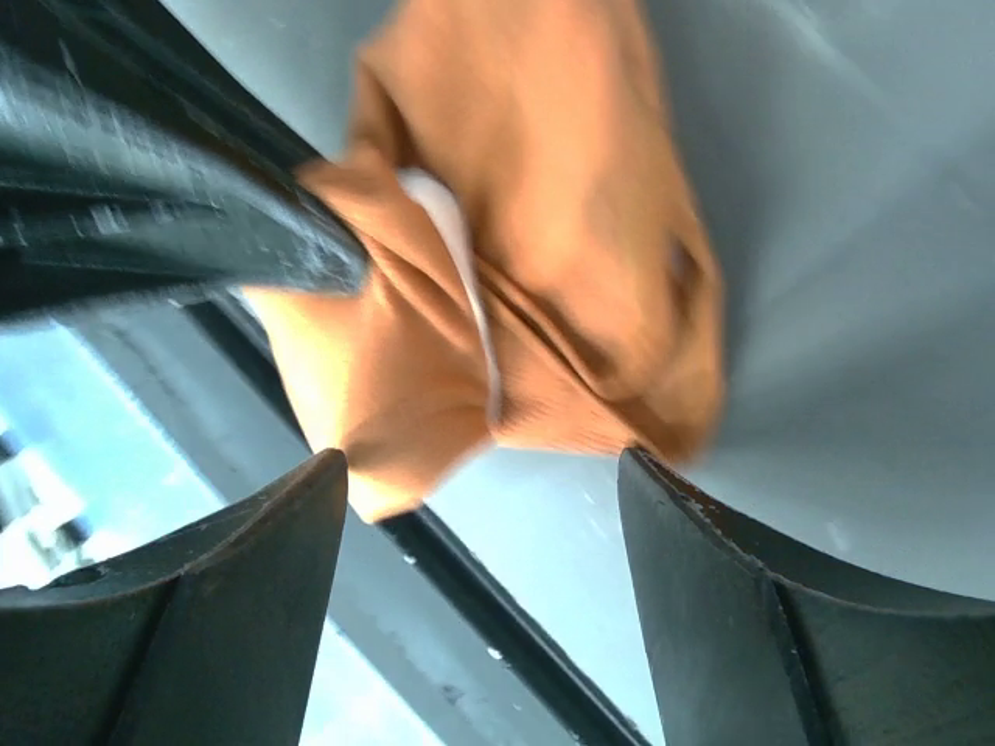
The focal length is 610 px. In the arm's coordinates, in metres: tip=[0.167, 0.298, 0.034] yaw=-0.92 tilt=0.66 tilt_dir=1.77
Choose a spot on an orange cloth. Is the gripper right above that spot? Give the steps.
Orange cloth: at (526, 101)
Spot straight below the gripper: (515, 428)
Offset right in the image ≈ 0.001 m
Offset up in the image ≈ 0.080 m
Image right, in the arm's axes = (cos(yaw), sin(yaw)) = (cos(-0.92), sin(-0.92)) = (0.606, -0.796)
Image up, in the arm's axes = (-sin(yaw), cos(yaw)) = (0.796, 0.606)
Move = offset right * image right + offset up * image up = 0.001 * (0.606, -0.796) + 0.080 * (0.796, 0.606) = (0.064, 0.048) m
Goal = tip + move = (0.167, 0.298) + (0.064, 0.048) = (0.231, 0.346) m
Distance to move = sqrt(0.064^2 + 0.048^2) = 0.080 m
Lined up (within 0.02 m)? 0.080 >= 0.02, so no
